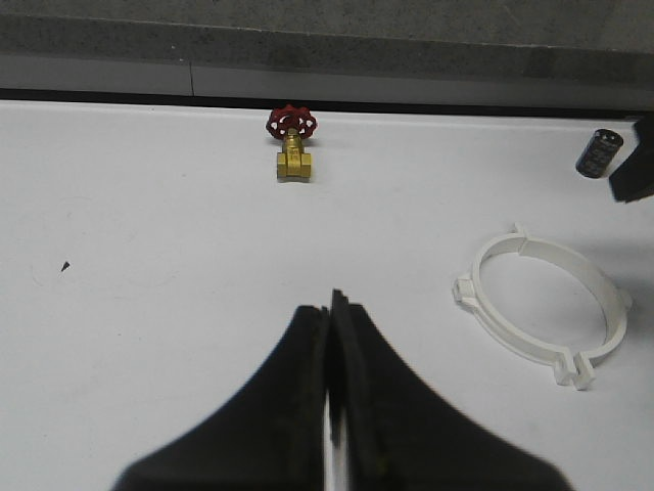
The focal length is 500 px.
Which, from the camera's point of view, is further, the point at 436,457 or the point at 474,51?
the point at 474,51

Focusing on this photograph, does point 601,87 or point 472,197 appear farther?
point 601,87

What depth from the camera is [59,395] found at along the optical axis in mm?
333

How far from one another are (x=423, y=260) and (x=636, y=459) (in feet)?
0.673

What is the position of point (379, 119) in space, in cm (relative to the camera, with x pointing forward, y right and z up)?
(58.7, 6.1, 12.1)

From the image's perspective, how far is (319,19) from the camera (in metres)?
0.535

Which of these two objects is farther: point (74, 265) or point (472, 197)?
point (472, 197)

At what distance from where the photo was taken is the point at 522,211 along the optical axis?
49.9 cm

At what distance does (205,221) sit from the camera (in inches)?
17.80

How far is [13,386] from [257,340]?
0.531 feet

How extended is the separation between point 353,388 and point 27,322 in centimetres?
36.4

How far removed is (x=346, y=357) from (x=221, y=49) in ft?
1.611

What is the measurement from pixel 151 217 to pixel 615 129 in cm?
54.1

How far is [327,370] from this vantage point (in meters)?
0.110

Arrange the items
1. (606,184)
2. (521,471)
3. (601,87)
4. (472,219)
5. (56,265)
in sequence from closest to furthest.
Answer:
(521,471)
(56,265)
(472,219)
(606,184)
(601,87)

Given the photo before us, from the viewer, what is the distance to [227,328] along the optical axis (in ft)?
1.243

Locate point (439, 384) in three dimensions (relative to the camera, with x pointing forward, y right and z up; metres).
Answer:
(0.364, 0.081, -0.117)

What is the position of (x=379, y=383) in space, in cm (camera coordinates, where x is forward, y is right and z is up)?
(8.4, 0.9, -2.7)

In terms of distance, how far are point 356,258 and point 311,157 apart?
118 millimetres

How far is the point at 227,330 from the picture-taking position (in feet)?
1.240

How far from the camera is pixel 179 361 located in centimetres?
35.8

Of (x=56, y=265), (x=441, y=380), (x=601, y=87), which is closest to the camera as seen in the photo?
(x=441, y=380)

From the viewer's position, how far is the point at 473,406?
355 millimetres
